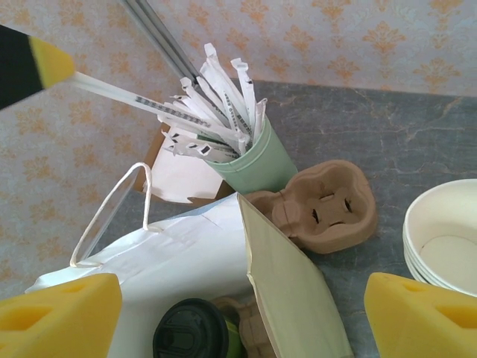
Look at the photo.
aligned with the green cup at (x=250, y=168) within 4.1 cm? No
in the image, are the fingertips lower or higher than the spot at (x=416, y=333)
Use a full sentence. The fingertips are higher in the image.
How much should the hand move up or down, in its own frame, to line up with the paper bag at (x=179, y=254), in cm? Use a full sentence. The gripper's vertical error to the paper bag at (x=179, y=254), expressed in its own frame, is 11.1 cm down.
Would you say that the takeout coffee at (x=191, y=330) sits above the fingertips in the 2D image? No.
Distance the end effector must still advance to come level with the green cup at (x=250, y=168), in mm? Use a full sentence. The forward offset of the green cup at (x=250, y=168) from the gripper's fingertips along the gripper's axis is 279 mm.
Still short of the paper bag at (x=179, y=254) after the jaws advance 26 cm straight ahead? No
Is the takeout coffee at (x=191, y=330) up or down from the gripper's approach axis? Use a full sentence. In the gripper frame, pointing straight at the takeout coffee at (x=191, y=330) requires the gripper to move down.
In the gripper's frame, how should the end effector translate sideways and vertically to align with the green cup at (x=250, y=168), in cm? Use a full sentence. To line the gripper up with the green cup at (x=250, y=168) in its own frame, it should move 1.1 cm to the right and 8.5 cm down.
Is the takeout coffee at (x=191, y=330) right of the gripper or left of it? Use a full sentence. To grasp the takeout coffee at (x=191, y=330), the jaws have to slide left.
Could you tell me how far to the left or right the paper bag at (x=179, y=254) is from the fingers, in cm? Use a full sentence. Centering the tool tip on the paper bag at (x=179, y=254) calls for a sideways translation of 5.8 cm to the left.
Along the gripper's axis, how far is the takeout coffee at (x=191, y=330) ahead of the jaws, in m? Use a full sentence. Along where the gripper points, the separation between its tips and the takeout coffee at (x=191, y=330) is 0.140 m.
